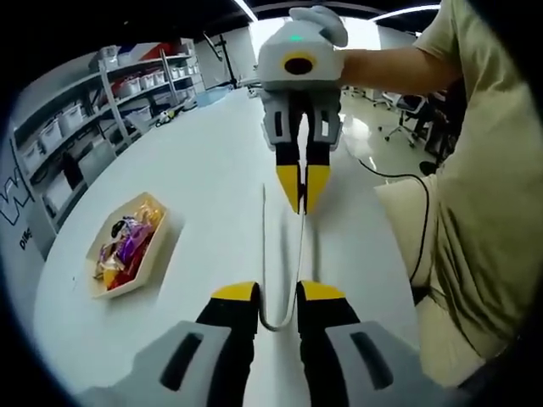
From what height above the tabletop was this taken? 162 mm.
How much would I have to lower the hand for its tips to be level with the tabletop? 42 mm.
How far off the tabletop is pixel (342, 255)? 0 mm.
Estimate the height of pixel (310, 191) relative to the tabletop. 54 mm.
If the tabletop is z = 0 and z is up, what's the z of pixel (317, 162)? 75 mm.
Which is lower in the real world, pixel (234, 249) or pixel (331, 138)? Pixel (234, 249).
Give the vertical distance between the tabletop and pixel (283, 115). 112 mm.
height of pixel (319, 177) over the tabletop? 64 mm.
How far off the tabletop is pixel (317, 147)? 86 mm.
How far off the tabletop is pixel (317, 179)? 63 mm.
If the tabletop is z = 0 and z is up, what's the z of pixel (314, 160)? 77 mm.
